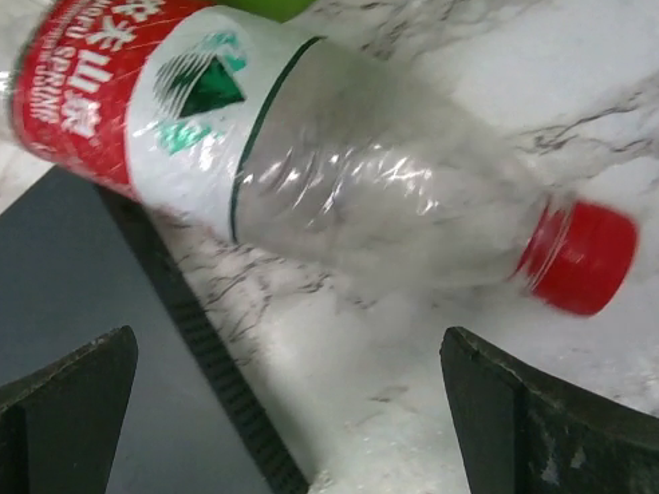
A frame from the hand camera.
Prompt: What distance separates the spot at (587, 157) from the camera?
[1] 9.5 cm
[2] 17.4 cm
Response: [2] 17.4 cm

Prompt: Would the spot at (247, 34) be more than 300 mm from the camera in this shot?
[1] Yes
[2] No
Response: [2] No

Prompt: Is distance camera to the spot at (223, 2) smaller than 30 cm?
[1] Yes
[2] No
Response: [1] Yes

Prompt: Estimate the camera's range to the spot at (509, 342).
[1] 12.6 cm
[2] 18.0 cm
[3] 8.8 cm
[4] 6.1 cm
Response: [2] 18.0 cm

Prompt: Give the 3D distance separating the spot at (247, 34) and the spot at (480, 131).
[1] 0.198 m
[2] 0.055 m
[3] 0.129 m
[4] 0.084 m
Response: [4] 0.084 m

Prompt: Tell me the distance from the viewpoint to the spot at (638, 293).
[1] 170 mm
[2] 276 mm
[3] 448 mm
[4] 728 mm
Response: [1] 170 mm

